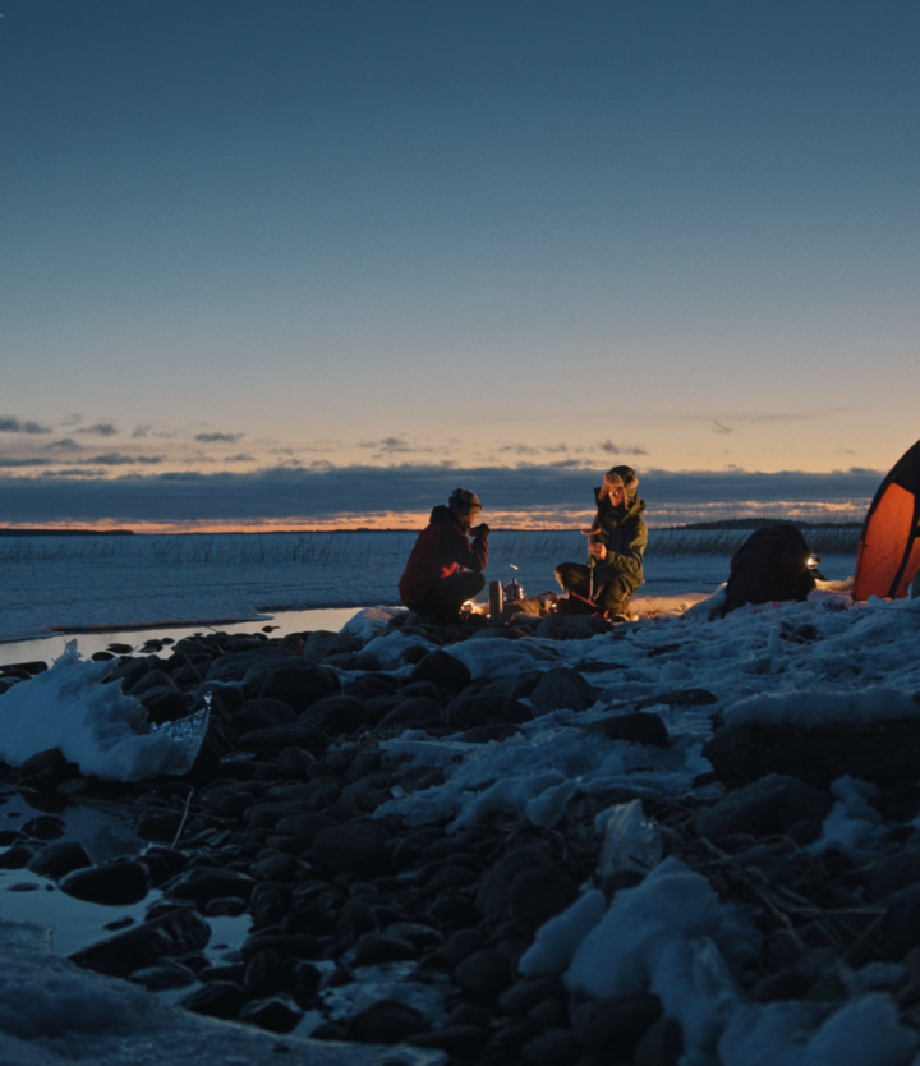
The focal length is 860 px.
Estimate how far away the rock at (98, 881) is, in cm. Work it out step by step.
Edge pixels: (59, 887), (148, 870)
Physical size ≈ 35.2 cm
Size in the image = sqrt((148 - 59)^2 + (887 - 870)^2) = 91 px
Depth = focal length * physical size / size in the image = 860 * 35.2 / 91 = 332.7 cm
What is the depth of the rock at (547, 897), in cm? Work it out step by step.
Edge pixels: (511, 916), (569, 876)
Physical size ≈ 21.8 cm
Size in the image = sqrt((569 - 511)^2 + (916 - 876)^2) = 70 px
Depth = focal length * physical size / size in the image = 860 * 21.8 / 70 = 267.8 cm
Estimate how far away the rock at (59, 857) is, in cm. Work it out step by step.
Edge pixels: (29, 869), (83, 847)
Physical size ≈ 24.6 cm
Size in the image = sqrt((83 - 29)^2 + (869 - 847)^2) = 58 px
Depth = focal length * physical size / size in the image = 860 * 24.6 / 58 = 364.8 cm
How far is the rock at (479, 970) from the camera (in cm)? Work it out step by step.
Edge pixels: (454, 973), (512, 973)
Physical size ≈ 17.0 cm
Size in the image = 512 - 454 = 58 px
Depth = focal length * physical size / size in the image = 860 * 17.0 / 58 = 252.1 cm
